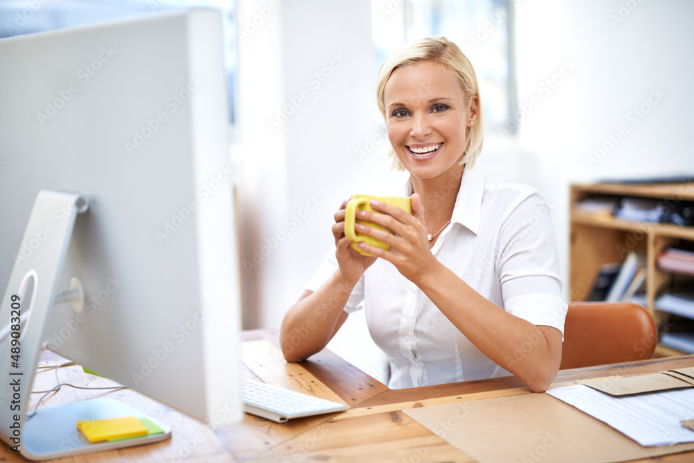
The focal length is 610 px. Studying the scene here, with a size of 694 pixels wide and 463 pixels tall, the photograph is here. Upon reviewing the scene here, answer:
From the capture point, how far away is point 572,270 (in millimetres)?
3066

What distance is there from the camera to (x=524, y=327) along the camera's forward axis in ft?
3.58

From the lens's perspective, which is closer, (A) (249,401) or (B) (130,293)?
(B) (130,293)

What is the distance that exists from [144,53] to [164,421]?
0.57m

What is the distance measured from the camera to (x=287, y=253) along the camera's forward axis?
9.58 ft

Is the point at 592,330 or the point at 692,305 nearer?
the point at 592,330

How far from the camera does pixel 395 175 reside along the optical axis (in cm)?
309

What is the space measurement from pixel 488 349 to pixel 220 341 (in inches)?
23.1

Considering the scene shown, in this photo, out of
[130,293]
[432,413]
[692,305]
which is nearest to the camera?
[130,293]

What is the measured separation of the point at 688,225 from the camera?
2416mm

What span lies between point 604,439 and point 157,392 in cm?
61

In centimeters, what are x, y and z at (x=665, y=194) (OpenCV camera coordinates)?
(130, -15, 249)

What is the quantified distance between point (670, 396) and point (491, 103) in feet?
10.5

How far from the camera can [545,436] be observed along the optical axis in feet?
2.85

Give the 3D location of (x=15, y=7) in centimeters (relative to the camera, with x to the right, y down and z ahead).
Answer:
(-154, -104, 285)

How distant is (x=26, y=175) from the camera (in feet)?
3.02

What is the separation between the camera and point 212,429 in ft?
3.06

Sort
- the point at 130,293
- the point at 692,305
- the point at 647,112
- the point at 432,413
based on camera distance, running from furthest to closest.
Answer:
the point at 647,112 > the point at 692,305 > the point at 432,413 > the point at 130,293

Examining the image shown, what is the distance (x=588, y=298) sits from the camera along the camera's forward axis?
3.05 metres

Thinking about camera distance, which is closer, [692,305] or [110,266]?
[110,266]

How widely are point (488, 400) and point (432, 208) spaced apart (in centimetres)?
57

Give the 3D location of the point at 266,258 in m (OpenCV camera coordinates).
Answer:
(-0.40, 0.13, 3.03)

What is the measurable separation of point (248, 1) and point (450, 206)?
1905 millimetres
